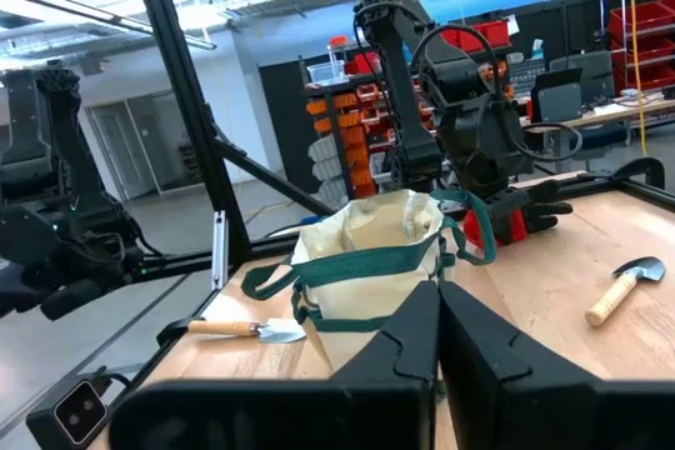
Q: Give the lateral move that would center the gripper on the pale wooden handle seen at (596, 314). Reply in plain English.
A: For the fingers to line up with the pale wooden handle seen at (596, 314), the hand should shift 17.9 cm to the right.
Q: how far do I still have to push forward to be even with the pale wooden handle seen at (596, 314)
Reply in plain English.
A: Projected onto the approach axis, the distance from the fingertips to the pale wooden handle seen at (596, 314) comes to 22.9 cm.
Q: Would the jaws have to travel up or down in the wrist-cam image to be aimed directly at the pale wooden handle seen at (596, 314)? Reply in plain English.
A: Seen from the hand camera, aiming at the pale wooden handle seen at (596, 314) calls for a shift down.
